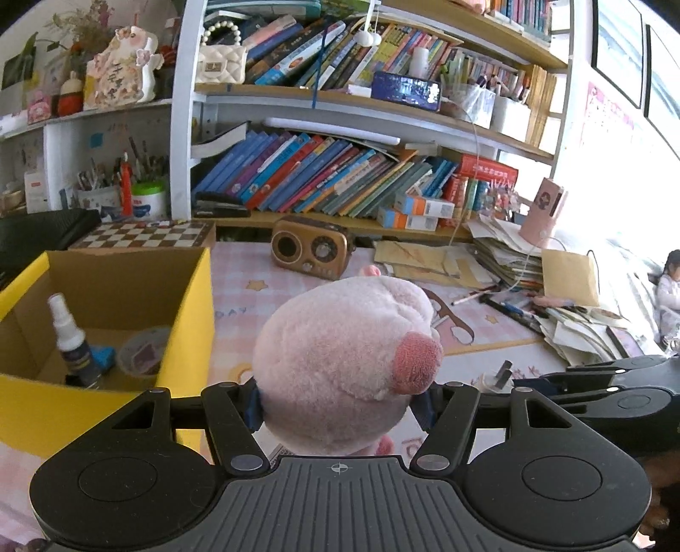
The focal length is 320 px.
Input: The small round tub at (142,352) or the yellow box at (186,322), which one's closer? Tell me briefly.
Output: The yellow box, I think.
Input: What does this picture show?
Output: It shows a gripper holding a pink plush toy over a messy desk in front of full bookshelves.
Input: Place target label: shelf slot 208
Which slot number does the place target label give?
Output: Slot 208
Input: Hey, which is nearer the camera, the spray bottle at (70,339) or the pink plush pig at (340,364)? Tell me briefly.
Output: Should be the pink plush pig.
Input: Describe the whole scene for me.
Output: A black gripper holds a pink plush toy above a cluttered desk with a pink and white checked cover. An open yellow box with a bottle inside is on the left, and papers are piled up on the right. Behind the desk, shelves are packed with books, pens and small items.
